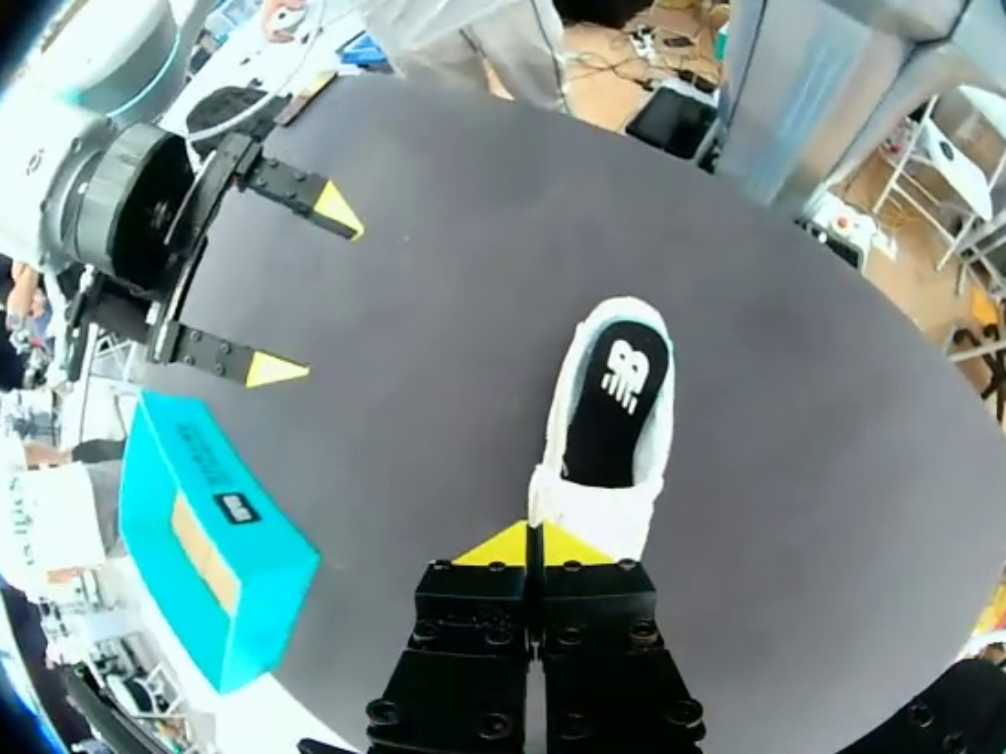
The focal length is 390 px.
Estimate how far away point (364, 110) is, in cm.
50.8
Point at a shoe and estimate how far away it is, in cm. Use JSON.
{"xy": [610, 416], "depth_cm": 30.3}
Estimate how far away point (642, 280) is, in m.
0.380
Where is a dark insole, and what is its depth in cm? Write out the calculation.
Pixel: (626, 370)
Edge pixels: (581, 395), (648, 414)
Span in the image = sqrt((648 - 581)^2 + (414 - 395)^2) = 70 px
Real span ≈ 5.4 cm
Depth = focal length * real span / span in the image = 390 * 5.4 / 70 = 30.1 cm
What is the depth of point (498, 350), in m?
0.396
